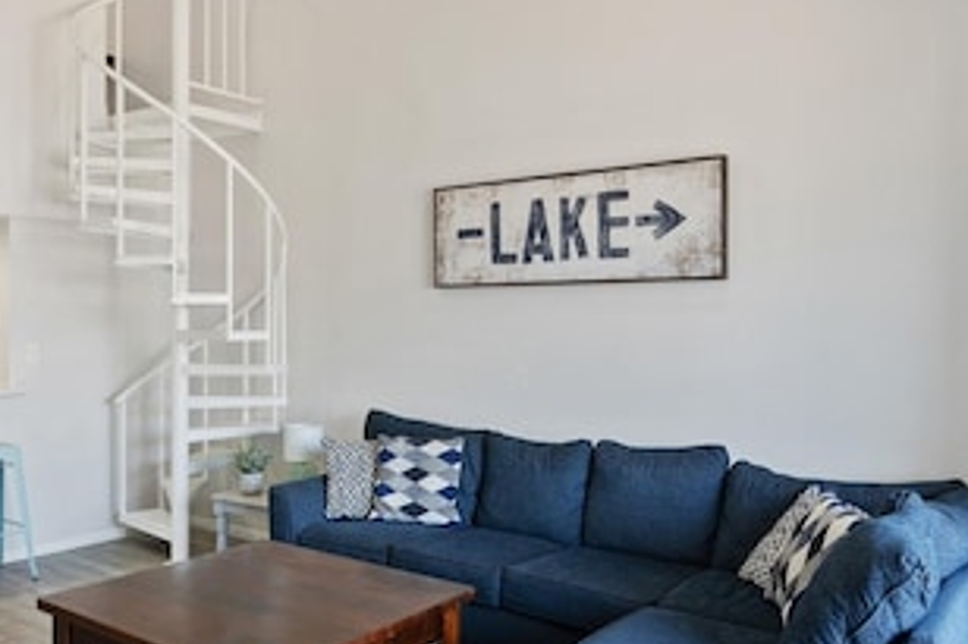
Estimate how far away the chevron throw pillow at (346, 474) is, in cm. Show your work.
Edge pixels: (349, 440), (349, 520)
Physical size ≈ 37.5 cm
Apparent size = 520 - 440 = 80 px
Focal length ≈ 940 px
Depth = focal length * physical size / apparent size = 940 * 37.5 / 80 = 440.6 cm
